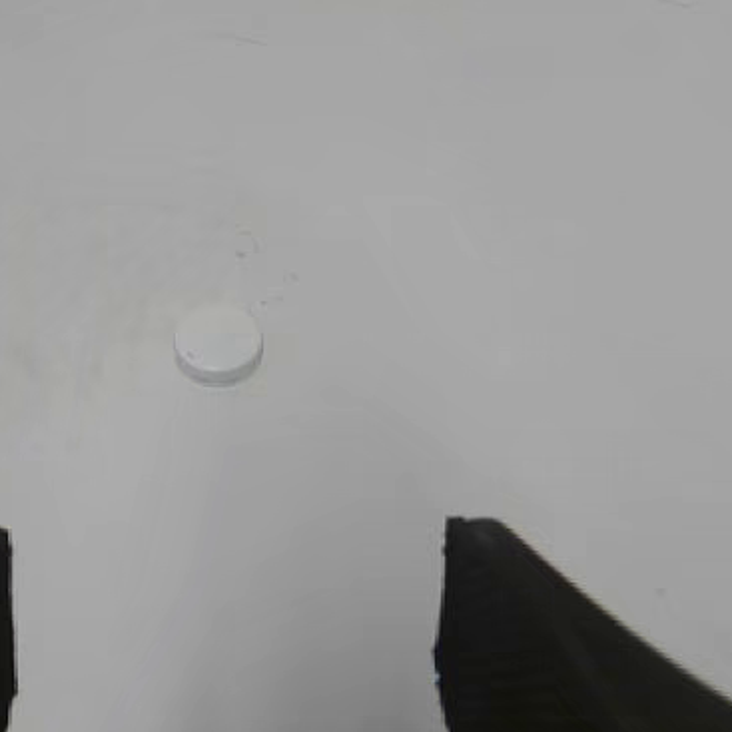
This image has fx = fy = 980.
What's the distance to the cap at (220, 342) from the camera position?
approximately 43.7 cm

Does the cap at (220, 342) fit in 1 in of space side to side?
nope

